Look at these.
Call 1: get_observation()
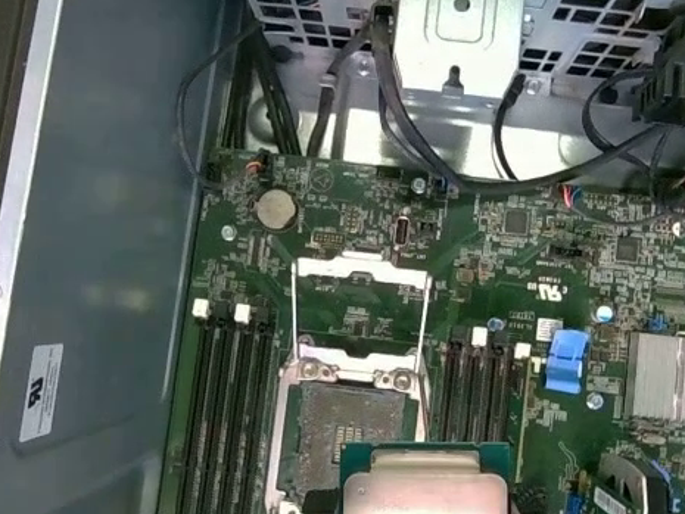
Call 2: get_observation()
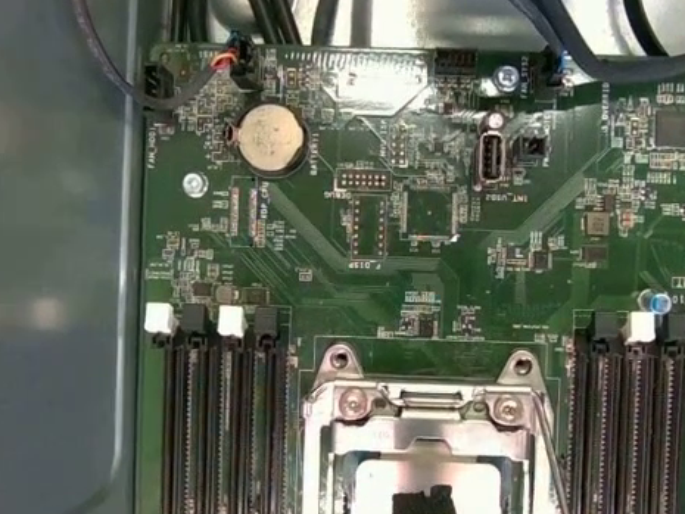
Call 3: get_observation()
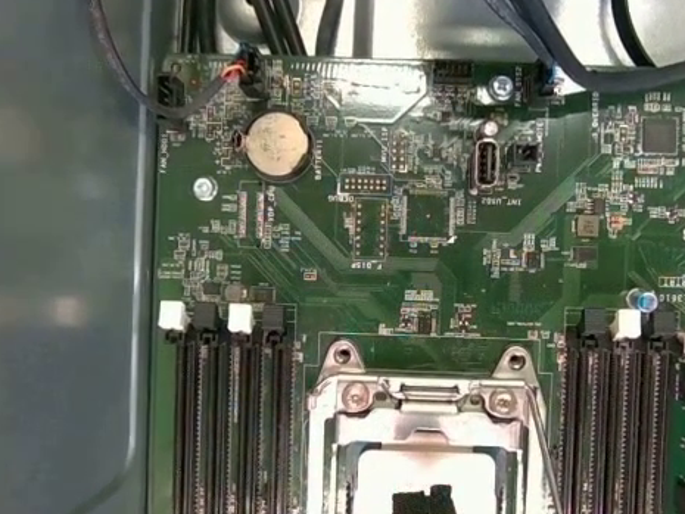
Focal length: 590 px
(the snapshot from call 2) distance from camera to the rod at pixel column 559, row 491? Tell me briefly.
About 0.168 m.
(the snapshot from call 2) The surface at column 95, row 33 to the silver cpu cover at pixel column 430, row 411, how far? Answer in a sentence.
I'd say 0.135 m.
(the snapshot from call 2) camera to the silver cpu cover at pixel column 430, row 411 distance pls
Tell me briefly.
About 0.170 m.
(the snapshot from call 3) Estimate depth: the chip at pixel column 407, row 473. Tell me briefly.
0.177 m from the camera.
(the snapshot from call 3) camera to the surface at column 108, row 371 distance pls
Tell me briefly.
0.173 m from the camera.
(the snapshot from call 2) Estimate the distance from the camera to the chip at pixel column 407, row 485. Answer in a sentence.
It's roughly 0.167 m from the lens.
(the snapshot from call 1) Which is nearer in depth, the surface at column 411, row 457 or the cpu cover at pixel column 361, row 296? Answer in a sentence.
It's the surface at column 411, row 457.
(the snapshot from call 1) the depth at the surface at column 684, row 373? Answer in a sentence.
The surface at column 684, row 373 sits about 0.269 m away.
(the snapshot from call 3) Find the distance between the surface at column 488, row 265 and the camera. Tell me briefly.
Around 0.185 m.
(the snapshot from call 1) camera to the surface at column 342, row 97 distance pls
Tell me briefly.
About 0.326 m.
